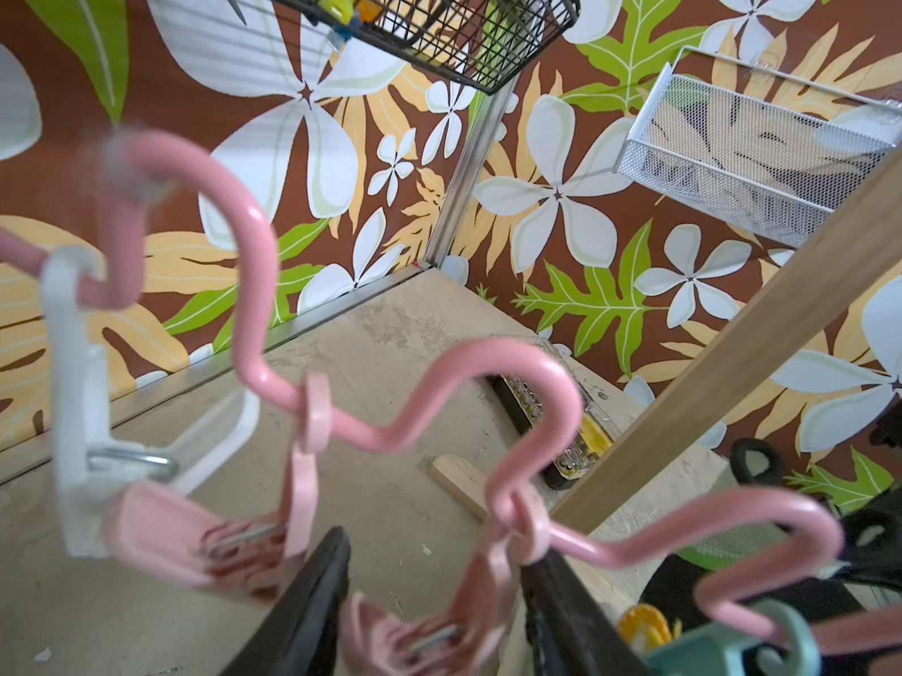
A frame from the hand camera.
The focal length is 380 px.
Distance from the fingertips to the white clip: 8cm.
